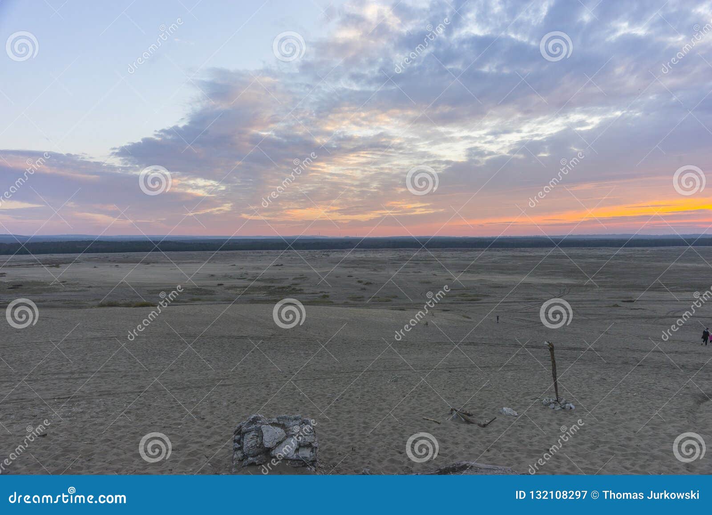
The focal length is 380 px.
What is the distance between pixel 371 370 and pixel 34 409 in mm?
11115

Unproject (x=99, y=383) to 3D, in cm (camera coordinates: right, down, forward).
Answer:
(-910, 445, 1352)

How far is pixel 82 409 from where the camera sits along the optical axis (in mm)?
11195

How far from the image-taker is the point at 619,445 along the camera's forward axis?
9.41 meters

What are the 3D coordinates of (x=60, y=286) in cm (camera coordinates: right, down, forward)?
(-3271, 325, 4222)

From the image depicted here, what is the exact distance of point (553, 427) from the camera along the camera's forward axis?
10.5 meters

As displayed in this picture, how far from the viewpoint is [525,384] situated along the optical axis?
14.1 m

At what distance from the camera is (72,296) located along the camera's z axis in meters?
36.0

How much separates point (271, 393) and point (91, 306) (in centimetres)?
2505

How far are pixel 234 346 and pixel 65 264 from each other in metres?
79.1

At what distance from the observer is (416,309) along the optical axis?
31625 mm

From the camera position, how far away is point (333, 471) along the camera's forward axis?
27.0 feet

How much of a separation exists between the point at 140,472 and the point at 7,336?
17.8 meters

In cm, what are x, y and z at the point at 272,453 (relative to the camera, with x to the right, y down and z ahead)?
(-166, 388, 756)

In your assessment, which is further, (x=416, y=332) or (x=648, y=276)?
(x=648, y=276)

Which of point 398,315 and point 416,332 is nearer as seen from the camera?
point 416,332

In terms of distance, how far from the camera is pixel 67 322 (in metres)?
23.4

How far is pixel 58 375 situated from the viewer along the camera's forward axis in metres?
14.1

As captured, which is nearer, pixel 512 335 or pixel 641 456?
pixel 641 456

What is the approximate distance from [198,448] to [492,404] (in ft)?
28.4

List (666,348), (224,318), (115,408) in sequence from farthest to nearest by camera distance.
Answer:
(224,318)
(666,348)
(115,408)

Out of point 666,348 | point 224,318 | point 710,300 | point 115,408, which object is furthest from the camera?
point 710,300

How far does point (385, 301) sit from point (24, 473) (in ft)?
97.5
